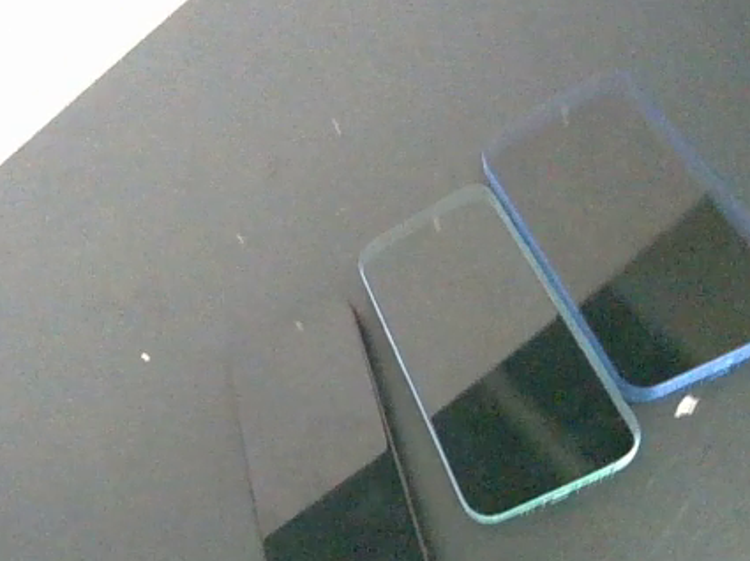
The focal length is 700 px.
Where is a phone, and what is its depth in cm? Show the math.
Position in the image: (675, 284)
Edges: (560, 292), (718, 186)
Size in the image = sqrt((718 - 560)^2 + (292 - 186)^2) = 190 px
True size ≈ 7.4 cm
Distance from the camera = focal length * true size / size in the image = 700 * 7.4 / 190 = 27.3 cm
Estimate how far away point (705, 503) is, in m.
0.240
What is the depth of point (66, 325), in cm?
43.4
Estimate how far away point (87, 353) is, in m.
0.415
